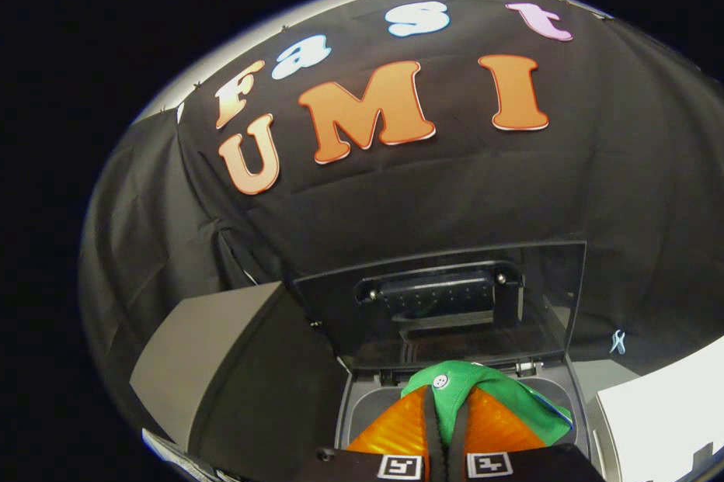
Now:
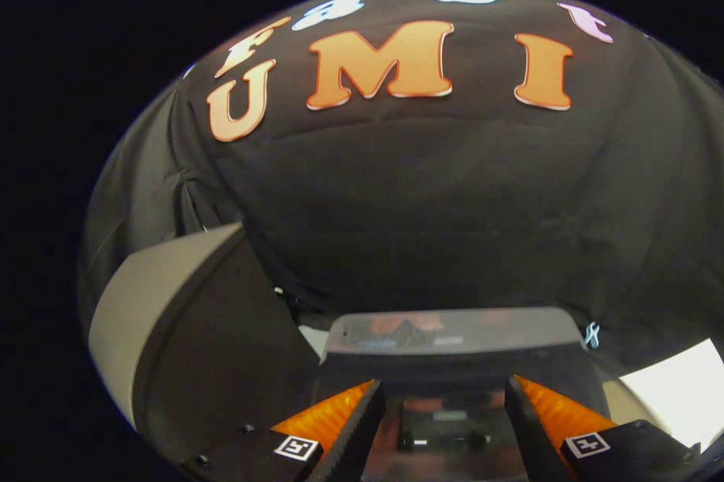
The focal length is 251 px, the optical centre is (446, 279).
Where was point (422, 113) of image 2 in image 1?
[415, 157]
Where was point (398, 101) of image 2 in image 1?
[392, 149]
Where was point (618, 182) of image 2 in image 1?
[614, 189]
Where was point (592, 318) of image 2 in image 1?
[616, 326]
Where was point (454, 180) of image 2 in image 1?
[457, 214]
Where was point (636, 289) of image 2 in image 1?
[654, 291]
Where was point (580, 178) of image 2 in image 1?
[575, 193]
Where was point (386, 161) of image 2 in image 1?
[394, 205]
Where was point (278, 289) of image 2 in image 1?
[317, 323]
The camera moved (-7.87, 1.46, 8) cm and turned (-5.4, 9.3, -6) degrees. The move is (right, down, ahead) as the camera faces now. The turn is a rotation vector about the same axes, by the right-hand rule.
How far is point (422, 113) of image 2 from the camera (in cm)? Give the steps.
Same point in image 1: (415, 157)
Lens distortion: too large to triangulate
Depth by eye ≈ 48.9 cm
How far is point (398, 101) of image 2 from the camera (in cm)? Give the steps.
Same point in image 1: (392, 149)
Lens distortion: too large to triangulate
Depth by eye ≈ 45.5 cm
